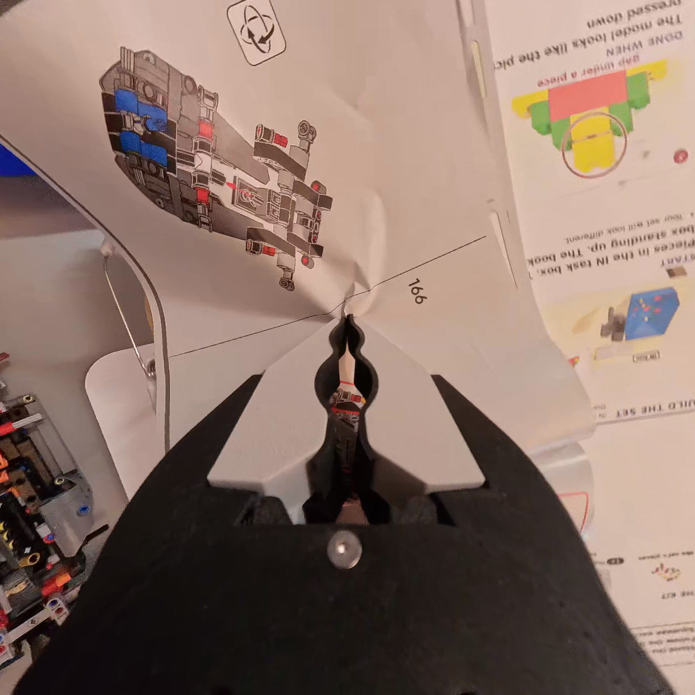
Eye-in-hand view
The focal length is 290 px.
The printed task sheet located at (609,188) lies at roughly 0.14 meters from the camera.
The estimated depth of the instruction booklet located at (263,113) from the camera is 0.12 meters.
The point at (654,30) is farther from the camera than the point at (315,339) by 0.02 meters.
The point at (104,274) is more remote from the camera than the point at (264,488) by 0.22 meters.
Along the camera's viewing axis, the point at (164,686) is 0.04 meters out.
